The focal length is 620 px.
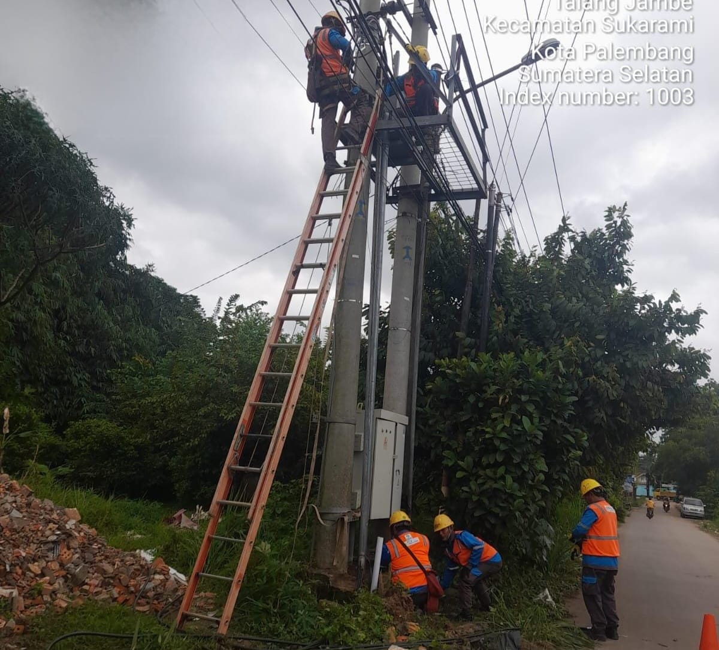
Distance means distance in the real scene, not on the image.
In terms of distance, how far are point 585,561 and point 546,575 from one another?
2517mm

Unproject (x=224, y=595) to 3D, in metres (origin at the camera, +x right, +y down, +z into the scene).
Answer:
(-1.32, 2.64, 6.03)

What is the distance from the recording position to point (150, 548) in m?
7.63

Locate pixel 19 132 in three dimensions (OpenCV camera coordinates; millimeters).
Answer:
(-7102, -4030, 12906)

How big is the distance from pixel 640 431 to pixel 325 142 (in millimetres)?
7205

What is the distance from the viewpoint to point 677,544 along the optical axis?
59.9 feet

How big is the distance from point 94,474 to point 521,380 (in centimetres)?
850

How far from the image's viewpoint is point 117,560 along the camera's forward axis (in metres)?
6.75

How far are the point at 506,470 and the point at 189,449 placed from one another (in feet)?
18.7

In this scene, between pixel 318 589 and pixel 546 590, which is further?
pixel 546 590

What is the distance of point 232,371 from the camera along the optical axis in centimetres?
1074

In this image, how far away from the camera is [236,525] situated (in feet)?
22.6

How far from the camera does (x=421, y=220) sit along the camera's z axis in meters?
8.58

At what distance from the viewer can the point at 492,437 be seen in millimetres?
7625

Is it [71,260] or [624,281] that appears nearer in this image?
[624,281]

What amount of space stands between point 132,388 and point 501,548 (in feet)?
30.1

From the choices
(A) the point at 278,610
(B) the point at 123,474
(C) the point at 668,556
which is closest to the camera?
(A) the point at 278,610

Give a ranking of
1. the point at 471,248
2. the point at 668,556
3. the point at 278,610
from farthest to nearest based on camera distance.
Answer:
the point at 668,556 > the point at 471,248 > the point at 278,610

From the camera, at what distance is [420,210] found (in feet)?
28.3

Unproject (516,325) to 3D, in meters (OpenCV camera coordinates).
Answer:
(2.51, 0.00, 9.90)

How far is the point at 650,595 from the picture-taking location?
30.0 ft

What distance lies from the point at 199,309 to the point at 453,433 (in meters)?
23.2

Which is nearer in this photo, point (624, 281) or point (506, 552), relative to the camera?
point (506, 552)
